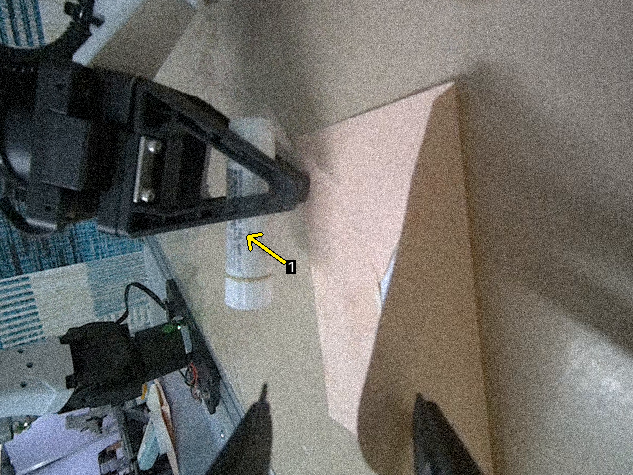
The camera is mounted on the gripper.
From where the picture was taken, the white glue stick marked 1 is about 185 mm away.
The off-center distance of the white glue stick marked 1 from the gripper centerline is 46 mm left.
